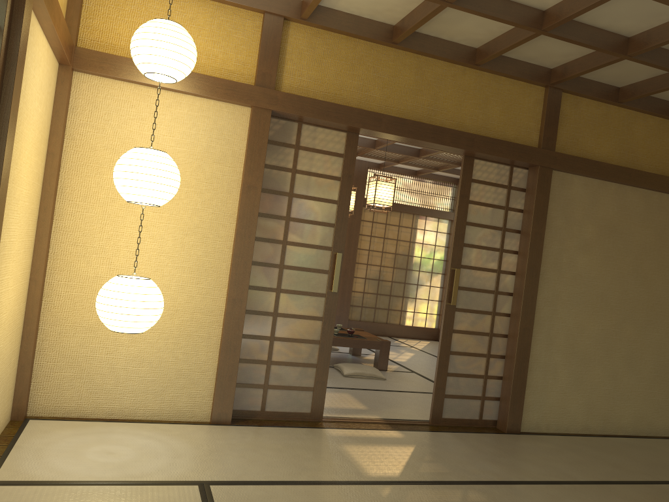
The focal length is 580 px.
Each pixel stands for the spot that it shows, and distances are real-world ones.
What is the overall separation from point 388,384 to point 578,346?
6.42 feet

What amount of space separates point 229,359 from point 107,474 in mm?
1239

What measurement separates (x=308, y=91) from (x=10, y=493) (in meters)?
3.05

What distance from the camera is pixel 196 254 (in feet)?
13.1

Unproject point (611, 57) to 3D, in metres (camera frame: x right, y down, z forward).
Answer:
(2.00, -1.39, 4.18)

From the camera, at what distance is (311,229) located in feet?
14.4

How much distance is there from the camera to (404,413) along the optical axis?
496 centimetres

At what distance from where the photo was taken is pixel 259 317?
14.1 ft

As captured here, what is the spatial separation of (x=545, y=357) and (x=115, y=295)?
3573 mm

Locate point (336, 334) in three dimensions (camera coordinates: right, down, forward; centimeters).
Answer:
(2, 99, 687)

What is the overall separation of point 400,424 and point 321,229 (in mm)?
1689

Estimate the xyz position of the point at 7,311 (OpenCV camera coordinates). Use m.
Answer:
(-1.74, 0.32, 3.08)

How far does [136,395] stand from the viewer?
3904 mm

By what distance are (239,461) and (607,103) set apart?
4.23 metres

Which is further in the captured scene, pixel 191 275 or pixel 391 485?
pixel 191 275

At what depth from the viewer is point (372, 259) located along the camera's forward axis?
10.2m

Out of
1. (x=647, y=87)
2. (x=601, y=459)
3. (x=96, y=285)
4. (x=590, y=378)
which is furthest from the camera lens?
(x=590, y=378)

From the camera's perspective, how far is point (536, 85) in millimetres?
4845

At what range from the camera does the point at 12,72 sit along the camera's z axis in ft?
7.79

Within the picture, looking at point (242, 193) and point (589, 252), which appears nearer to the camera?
point (242, 193)

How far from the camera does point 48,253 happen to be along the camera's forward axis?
3.68m

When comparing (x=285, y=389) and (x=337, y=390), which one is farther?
(x=337, y=390)

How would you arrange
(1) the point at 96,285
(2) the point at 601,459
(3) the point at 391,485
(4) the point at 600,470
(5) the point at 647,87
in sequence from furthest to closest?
(5) the point at 647,87 → (2) the point at 601,459 → (4) the point at 600,470 → (1) the point at 96,285 → (3) the point at 391,485
